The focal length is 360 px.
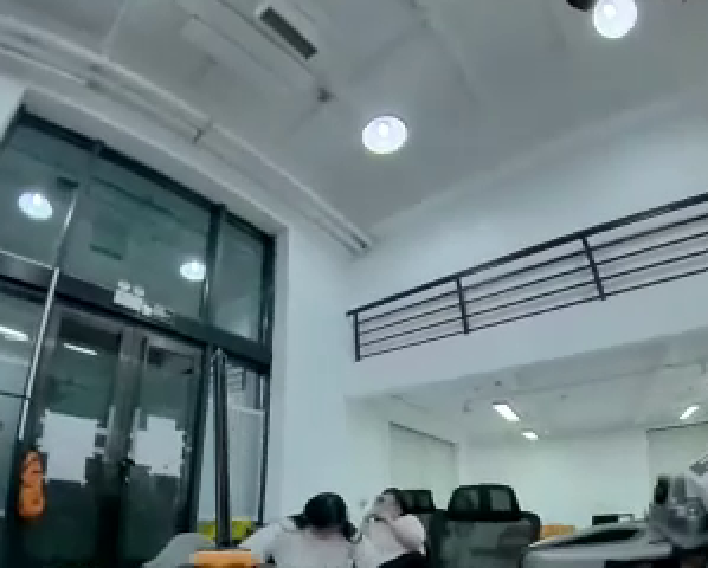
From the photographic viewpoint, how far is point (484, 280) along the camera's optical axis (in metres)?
4.38

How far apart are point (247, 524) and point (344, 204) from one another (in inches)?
178.68

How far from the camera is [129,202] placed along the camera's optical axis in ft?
10.85

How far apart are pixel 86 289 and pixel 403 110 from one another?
13.346 feet

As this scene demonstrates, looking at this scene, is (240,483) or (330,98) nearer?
(240,483)

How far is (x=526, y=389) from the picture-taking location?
4.33m

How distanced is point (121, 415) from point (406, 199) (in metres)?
4.73

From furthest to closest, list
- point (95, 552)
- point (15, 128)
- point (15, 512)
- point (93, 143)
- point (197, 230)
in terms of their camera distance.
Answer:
1. point (197, 230)
2. point (93, 143)
3. point (15, 128)
4. point (95, 552)
5. point (15, 512)

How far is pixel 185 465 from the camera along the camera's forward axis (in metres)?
2.67

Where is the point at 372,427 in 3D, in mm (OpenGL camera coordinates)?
(342, -1955, -4850)

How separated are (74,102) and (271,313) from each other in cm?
316.5

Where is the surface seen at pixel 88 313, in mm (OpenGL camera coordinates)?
(-2161, -131, -2445)

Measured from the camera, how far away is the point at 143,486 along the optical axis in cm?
224.1

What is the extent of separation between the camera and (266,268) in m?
4.68

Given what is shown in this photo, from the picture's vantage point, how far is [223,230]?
4296 millimetres

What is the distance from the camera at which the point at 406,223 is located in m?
5.47

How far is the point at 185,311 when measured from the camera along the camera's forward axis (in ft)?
11.19

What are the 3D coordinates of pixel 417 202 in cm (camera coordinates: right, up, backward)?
(94.3, 119.3, -563.0)

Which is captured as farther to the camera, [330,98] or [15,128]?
[330,98]

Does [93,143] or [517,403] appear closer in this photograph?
[93,143]

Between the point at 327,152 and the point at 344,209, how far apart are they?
978mm

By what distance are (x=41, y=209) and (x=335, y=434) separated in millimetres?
3992

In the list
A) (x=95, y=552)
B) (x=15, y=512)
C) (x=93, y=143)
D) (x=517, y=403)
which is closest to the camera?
(x=15, y=512)
